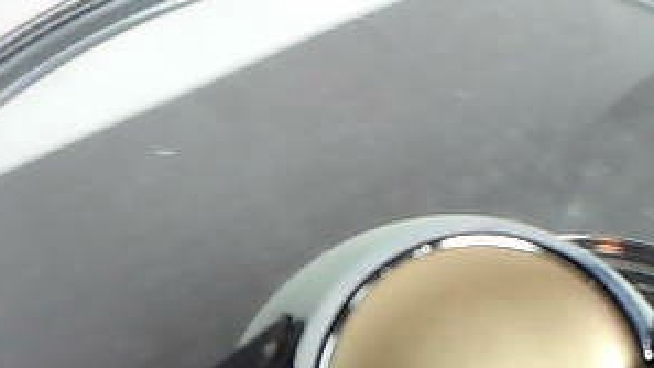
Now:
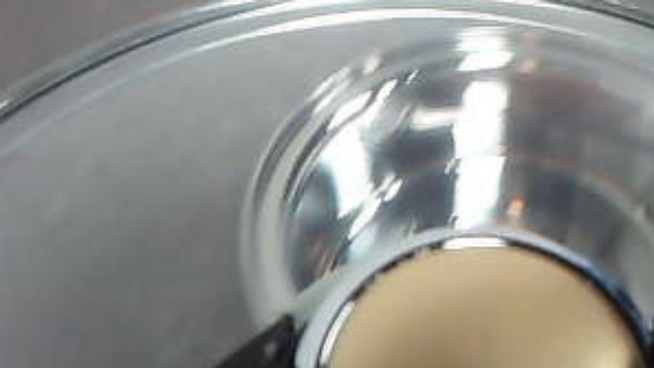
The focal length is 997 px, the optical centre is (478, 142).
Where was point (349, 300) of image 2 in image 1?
moved
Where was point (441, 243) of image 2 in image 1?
moved
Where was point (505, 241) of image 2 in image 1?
moved
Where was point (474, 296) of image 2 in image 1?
moved
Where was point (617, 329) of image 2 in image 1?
moved
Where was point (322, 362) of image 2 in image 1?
moved
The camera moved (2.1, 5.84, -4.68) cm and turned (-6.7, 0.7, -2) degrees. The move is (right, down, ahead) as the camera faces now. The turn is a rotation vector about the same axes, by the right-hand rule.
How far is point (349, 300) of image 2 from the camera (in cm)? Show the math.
Same point in image 1: it moved, so can't triangulate
Depth ≈ 11.9 cm
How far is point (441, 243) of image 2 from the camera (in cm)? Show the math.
Same point in image 1: it moved, so can't triangulate
Depth ≈ 12.3 cm
